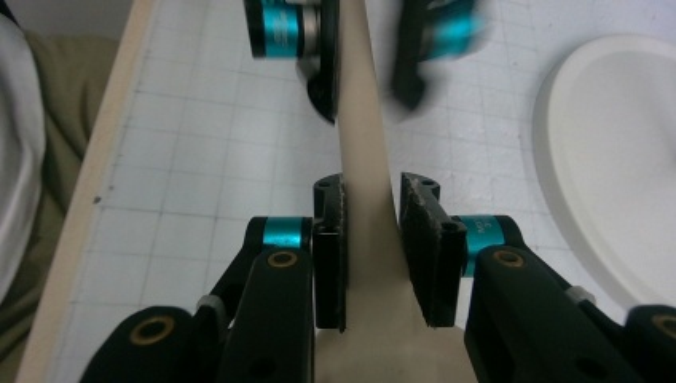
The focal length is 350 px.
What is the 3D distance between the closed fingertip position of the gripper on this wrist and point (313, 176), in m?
0.06

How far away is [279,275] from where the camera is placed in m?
0.06

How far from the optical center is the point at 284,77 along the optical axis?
0.19 meters

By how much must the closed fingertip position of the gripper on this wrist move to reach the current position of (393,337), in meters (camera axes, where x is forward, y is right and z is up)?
(-0.031, 0.004, -0.028)

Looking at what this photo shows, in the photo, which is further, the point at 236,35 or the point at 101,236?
the point at 236,35

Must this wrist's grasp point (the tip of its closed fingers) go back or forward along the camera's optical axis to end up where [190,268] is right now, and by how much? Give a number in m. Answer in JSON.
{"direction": "forward", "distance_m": 0.034}

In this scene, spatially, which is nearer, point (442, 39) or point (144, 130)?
point (442, 39)

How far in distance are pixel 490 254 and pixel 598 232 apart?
0.16 meters

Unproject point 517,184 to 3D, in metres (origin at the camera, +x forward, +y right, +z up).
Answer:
(0.197, 0.102, 0.004)

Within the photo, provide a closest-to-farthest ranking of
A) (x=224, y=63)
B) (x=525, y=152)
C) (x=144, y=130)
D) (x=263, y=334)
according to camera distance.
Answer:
(x=263, y=334), (x=144, y=130), (x=224, y=63), (x=525, y=152)

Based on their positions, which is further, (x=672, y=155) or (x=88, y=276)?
(x=672, y=155)

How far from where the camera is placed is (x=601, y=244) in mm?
184

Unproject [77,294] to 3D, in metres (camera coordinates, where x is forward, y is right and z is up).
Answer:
(0.135, -0.102, -0.041)

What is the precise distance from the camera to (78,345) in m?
0.13

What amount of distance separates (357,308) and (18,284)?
229mm

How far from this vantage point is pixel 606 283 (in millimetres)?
183

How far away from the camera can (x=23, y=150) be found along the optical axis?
220 mm

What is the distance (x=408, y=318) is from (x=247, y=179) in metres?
0.11

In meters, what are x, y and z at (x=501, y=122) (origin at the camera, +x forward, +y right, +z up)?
(0.209, 0.099, 0.042)

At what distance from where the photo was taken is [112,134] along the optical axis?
15.7 cm

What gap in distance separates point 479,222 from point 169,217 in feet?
0.42

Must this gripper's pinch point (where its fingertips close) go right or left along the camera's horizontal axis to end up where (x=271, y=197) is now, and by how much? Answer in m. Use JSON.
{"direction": "left", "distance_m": 0.040}

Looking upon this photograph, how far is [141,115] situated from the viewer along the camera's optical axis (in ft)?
0.54

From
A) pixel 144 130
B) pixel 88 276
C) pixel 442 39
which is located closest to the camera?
pixel 442 39

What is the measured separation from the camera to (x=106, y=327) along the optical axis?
13.3 centimetres

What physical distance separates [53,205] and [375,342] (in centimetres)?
24.8

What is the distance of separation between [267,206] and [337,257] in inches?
3.69
